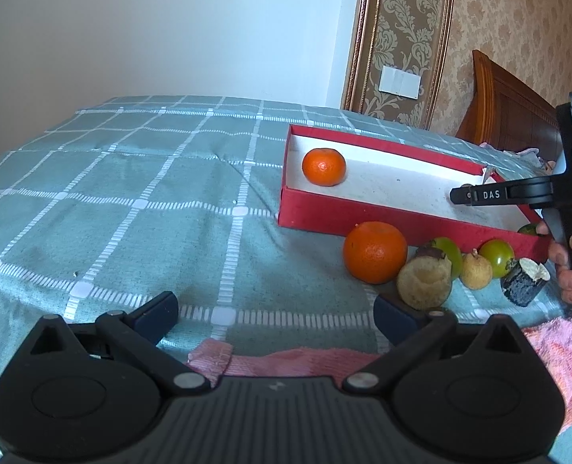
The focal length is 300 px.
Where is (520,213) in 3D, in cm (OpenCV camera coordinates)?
(30.8, -2.1, 29.8)

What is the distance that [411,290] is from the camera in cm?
16.1

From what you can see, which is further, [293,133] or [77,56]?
[77,56]

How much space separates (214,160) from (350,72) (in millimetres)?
668

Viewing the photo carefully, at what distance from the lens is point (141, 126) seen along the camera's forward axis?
1.288 ft

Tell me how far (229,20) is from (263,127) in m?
0.510

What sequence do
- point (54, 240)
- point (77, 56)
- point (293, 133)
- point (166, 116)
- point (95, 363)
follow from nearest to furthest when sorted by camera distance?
point (95, 363) < point (54, 240) < point (293, 133) < point (166, 116) < point (77, 56)

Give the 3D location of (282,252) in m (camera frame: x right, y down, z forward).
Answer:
(-0.003, 0.014, 0.205)

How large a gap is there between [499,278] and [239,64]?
838 millimetres

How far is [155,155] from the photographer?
31.4cm

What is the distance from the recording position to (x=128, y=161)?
291mm

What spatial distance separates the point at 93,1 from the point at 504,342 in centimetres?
101.0

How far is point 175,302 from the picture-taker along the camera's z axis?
13.4 centimetres

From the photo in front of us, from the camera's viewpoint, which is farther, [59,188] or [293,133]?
[293,133]

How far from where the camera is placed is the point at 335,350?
0.430 ft

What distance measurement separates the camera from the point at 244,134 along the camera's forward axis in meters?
0.406

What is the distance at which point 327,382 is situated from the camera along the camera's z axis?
61mm

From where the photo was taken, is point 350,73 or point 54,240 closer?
point 54,240

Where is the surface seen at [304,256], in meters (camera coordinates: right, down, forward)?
(0.013, 0.017, 0.205)

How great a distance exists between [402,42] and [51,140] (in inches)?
38.72

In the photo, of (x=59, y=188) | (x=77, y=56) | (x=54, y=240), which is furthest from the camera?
(x=77, y=56)

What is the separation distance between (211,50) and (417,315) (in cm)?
86.7

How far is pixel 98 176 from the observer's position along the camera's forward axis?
0.258m
